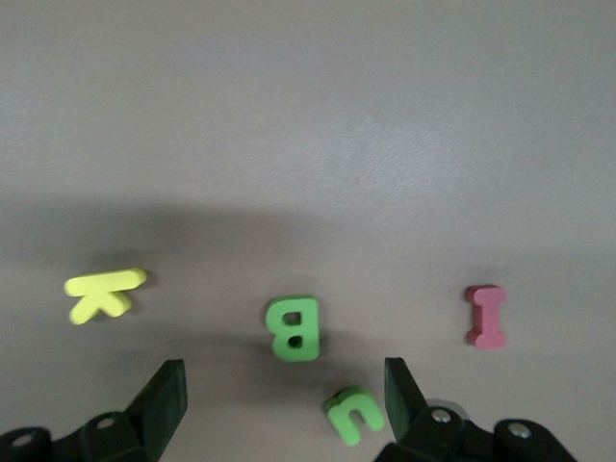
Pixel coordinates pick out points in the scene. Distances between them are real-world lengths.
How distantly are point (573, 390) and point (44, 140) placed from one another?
11.66 inches

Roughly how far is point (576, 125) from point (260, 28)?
6.40 inches

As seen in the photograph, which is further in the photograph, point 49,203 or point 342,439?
point 342,439

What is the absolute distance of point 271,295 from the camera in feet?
0.605

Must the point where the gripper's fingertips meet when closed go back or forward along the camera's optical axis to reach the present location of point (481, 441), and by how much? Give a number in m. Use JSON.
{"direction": "back", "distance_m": 0.062}

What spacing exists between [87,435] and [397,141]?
165mm

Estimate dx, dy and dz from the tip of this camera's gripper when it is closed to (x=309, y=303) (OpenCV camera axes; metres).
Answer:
(0.010, -0.026, 0.015)

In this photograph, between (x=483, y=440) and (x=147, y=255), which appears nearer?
(x=483, y=440)

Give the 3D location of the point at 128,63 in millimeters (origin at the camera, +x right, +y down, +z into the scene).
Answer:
(-83, -77, 168)

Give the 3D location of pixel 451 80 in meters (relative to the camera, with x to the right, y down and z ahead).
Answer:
(0.069, -0.074, 0.179)

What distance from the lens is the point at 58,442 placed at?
105 mm

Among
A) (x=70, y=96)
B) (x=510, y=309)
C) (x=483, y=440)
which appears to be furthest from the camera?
(x=510, y=309)

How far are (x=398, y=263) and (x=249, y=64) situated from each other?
0.119 meters

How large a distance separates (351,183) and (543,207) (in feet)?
0.328

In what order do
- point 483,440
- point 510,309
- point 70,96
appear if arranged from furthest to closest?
point 510,309 → point 70,96 → point 483,440

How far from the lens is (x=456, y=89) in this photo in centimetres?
18.0

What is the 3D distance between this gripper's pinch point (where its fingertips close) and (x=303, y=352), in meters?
0.019

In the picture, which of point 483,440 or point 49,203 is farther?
point 49,203

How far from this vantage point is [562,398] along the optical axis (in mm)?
201

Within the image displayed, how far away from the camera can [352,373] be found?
19.2cm

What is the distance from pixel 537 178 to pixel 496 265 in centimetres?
4.8

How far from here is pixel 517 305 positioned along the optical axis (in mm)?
194

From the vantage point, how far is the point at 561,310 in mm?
196

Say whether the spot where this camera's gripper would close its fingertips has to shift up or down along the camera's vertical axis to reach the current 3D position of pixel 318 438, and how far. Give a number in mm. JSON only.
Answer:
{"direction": "down", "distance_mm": 48}

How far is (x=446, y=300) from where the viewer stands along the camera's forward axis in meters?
0.191

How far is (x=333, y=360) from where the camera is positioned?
19.0 cm

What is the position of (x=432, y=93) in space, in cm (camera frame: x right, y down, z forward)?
(5.9, -6.7, 17.9)
